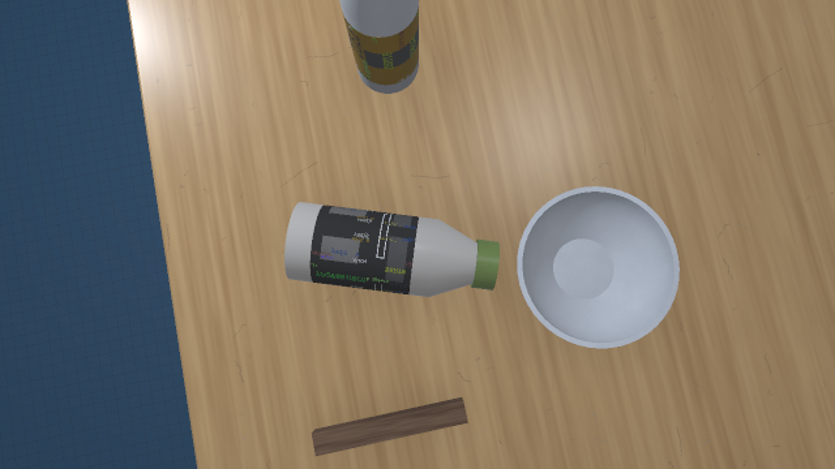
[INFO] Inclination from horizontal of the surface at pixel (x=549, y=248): 34 degrees
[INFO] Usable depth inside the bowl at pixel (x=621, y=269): 2.9 cm
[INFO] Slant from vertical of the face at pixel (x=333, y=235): 80 degrees
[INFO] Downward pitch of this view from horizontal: 83 degrees
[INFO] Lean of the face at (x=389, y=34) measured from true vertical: 0 degrees
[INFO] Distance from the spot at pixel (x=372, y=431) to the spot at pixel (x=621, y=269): 18.9 cm
